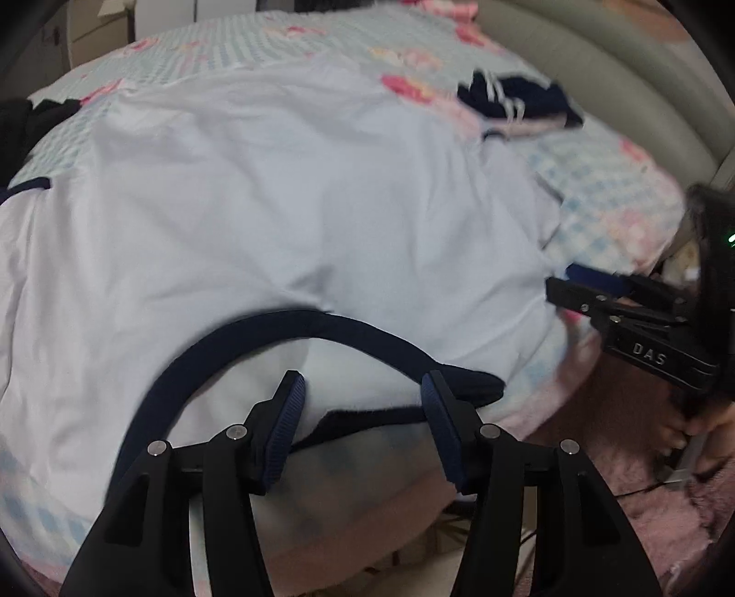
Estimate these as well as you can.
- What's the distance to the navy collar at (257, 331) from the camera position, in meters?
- 0.107 meters.
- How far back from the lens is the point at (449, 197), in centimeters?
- 16.4 centimeters.
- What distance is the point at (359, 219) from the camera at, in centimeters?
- 14.1 centimeters.
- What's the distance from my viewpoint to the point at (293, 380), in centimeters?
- 10.0 centimeters.
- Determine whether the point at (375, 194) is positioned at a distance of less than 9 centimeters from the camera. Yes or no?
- No.
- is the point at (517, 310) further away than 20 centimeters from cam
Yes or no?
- No.
